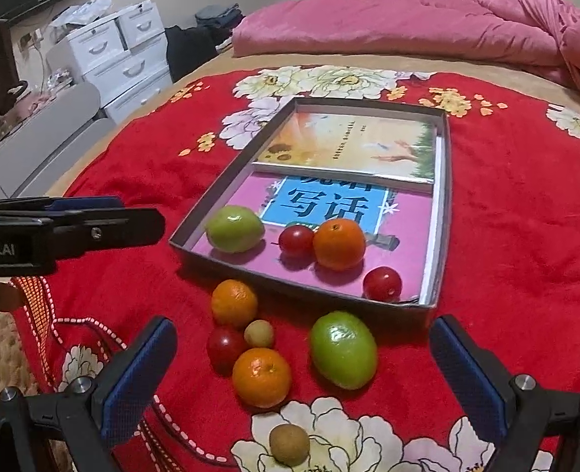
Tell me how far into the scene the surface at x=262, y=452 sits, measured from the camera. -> 6.5 inches
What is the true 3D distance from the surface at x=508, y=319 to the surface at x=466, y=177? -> 6.6 inches
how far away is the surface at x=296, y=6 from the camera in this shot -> 29.5 inches
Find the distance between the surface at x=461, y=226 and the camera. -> 9.8 inches
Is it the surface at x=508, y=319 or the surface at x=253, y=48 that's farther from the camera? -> the surface at x=253, y=48
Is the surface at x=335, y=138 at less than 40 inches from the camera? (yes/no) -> yes
